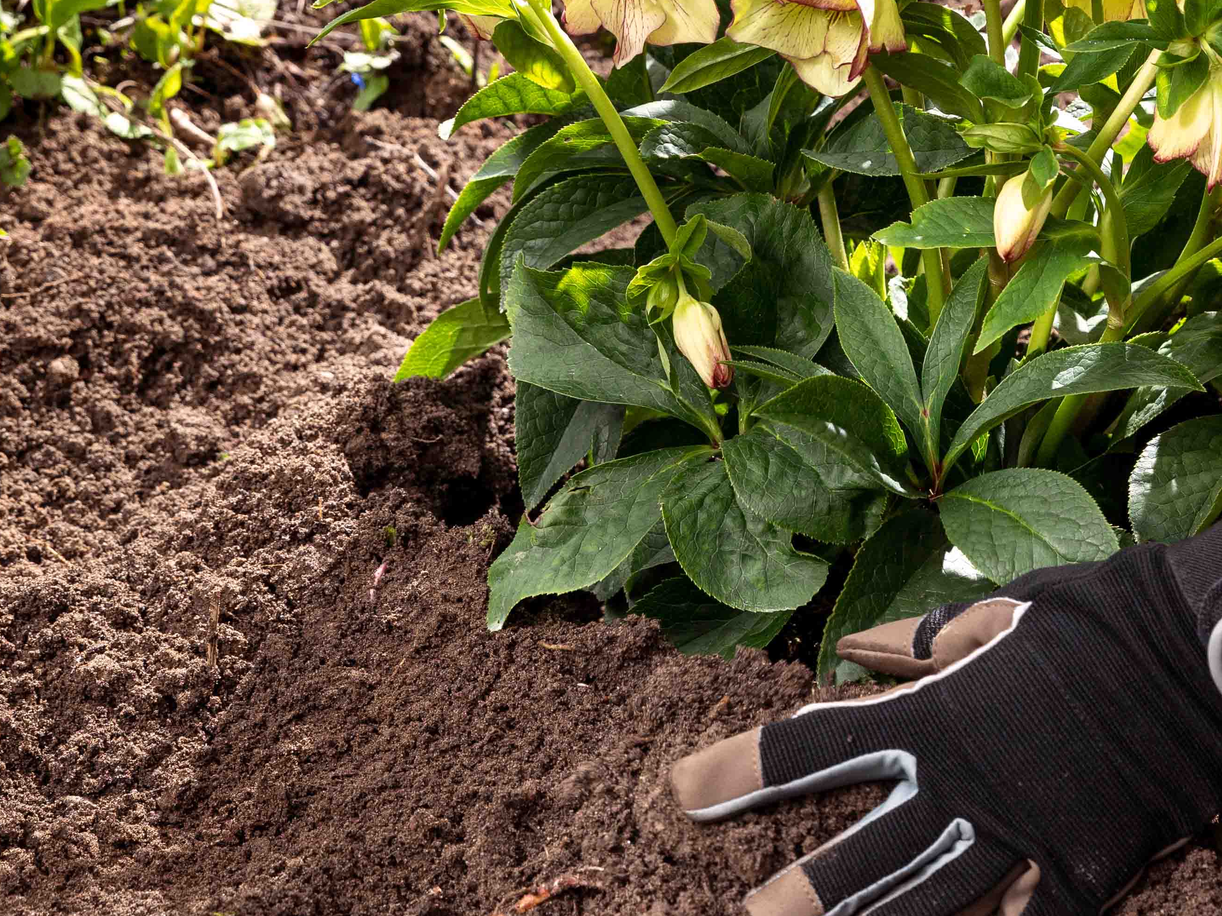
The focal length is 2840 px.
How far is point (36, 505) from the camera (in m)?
1.058
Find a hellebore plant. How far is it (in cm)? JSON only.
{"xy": [950, 45], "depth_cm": 93.0}
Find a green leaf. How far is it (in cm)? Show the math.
Location: (1073, 381)
Edges: (950, 438), (1192, 371)
Span in the image = √((1192 − 950)² + (438 − 371)²) = 251 px
Actual span ≈ 8.1 cm
Distance from the camera = focal length × actual span / span in the image = 2840 × 8.1 / 251 = 91.6 cm
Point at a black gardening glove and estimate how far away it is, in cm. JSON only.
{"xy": [1029, 757], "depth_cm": 88.8}
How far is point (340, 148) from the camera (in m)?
1.269
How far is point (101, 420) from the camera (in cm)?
110.1
